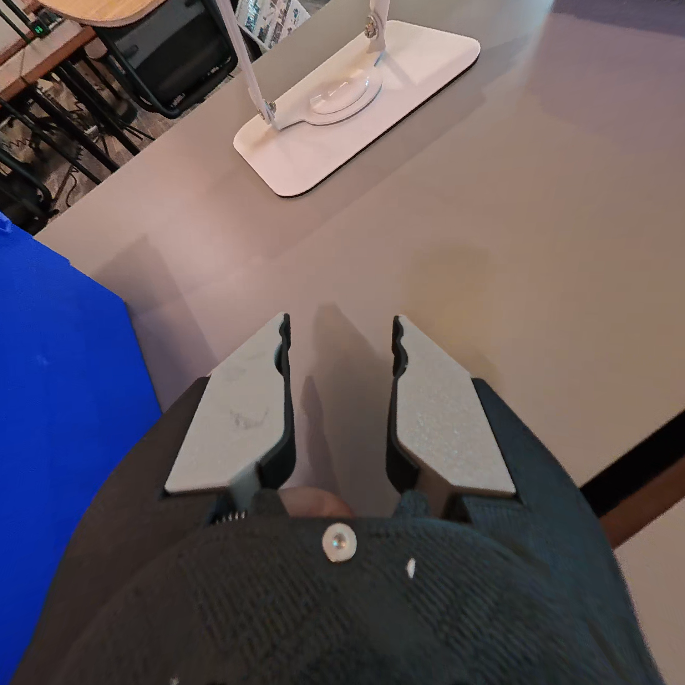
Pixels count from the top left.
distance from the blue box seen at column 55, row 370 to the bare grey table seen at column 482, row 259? Somewhere around 9.6in.
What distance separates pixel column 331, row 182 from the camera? Its depth is about 9.9in.
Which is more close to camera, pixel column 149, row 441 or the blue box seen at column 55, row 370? Pixel column 149, row 441 is nearer the lens.
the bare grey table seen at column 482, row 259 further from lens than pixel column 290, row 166 no
